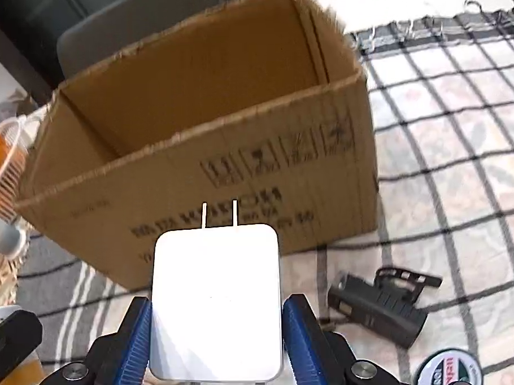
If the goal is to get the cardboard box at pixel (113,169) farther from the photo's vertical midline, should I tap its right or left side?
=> right
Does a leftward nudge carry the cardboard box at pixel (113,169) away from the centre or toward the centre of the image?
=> away from the centre
